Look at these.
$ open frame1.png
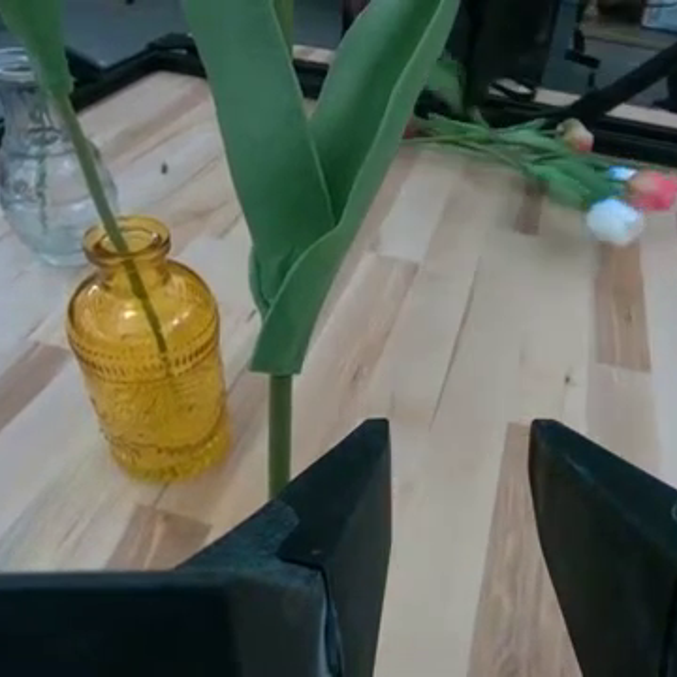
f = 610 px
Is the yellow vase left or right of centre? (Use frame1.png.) Left
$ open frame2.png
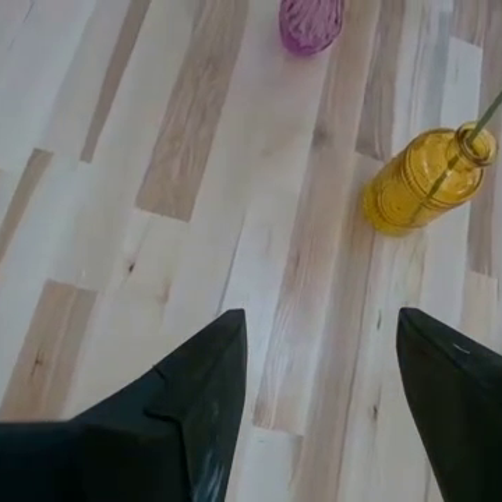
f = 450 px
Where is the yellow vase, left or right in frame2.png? Right
